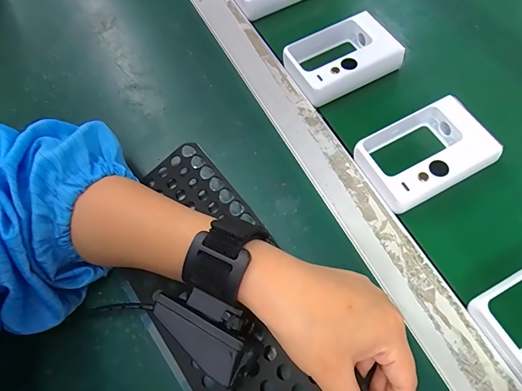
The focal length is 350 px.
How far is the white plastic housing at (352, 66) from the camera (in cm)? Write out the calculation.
Endpoints: (294, 81), (391, 34)
Actual size ~ 10.1 cm
Size in pixels = sqrt((391 - 294)**2 + (81 - 34)**2) = 108 px
Distance = focal length * actual size / size in pixels = 350 * 10.1 / 108 = 32.7 cm
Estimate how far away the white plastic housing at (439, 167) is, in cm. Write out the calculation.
Endpoints: (371, 183), (479, 122)
Actual size ~ 9.9 cm
Size in pixels = sqrt((479 - 371)**2 + (183 - 122)**2) = 124 px
Distance = focal length * actual size / size in pixels = 350 * 9.9 / 124 = 27.9 cm
